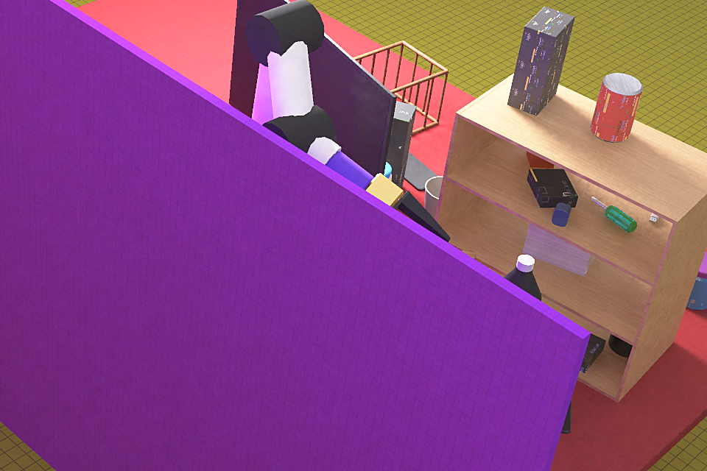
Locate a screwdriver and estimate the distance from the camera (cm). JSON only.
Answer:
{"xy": [617, 216], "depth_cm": 262.0}

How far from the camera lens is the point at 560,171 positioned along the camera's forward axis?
270.7 centimetres

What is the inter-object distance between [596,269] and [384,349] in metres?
0.690

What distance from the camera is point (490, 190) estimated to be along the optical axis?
2673 mm

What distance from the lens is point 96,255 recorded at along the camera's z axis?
2.704 meters

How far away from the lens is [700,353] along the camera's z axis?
282.3cm

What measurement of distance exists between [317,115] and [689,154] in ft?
2.332

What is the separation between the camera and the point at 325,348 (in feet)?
7.630

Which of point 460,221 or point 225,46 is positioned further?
point 225,46

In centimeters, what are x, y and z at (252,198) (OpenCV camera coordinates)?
(-16.5, -6.1, 230.0)

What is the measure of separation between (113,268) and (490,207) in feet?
2.533

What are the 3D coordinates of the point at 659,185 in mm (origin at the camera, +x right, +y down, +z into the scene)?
(544, -88, 2497)

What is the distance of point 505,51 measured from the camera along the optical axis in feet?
16.394

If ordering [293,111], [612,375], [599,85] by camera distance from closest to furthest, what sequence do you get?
1. [293,111]
2. [612,375]
3. [599,85]

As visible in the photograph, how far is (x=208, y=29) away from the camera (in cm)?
360.6

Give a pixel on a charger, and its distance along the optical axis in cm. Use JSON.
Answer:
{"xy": [561, 214], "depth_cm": 259.0}

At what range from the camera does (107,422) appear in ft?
9.649

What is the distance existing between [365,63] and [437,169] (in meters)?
0.471

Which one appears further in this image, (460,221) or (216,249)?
(460,221)
